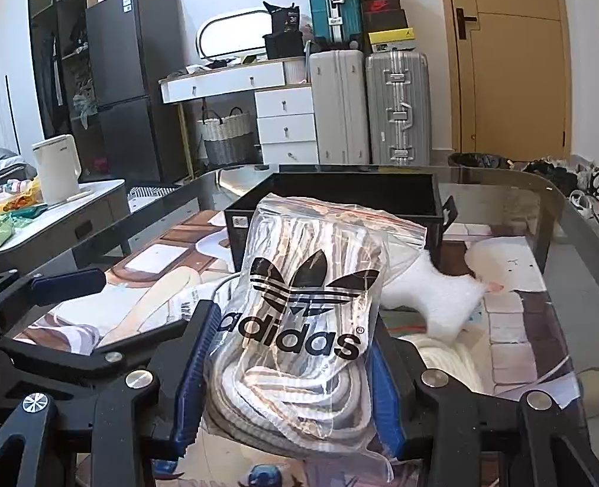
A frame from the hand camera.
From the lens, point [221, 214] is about 51 cm away.
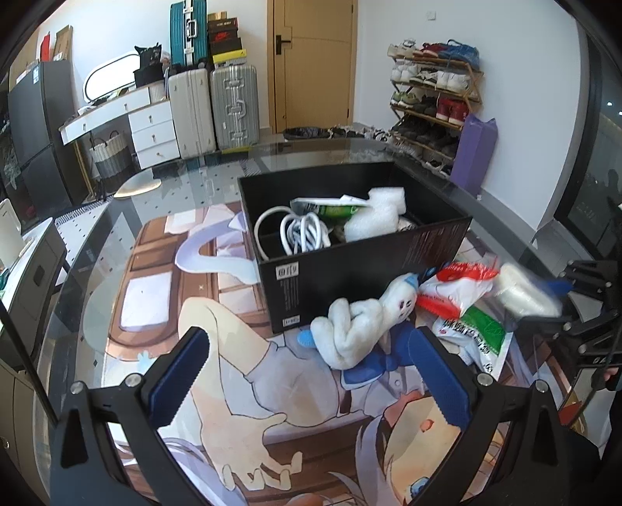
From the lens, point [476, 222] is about 30 cm away.
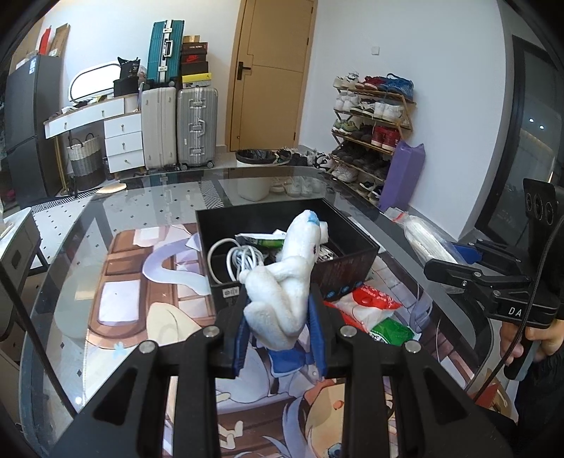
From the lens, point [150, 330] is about 18 cm away.
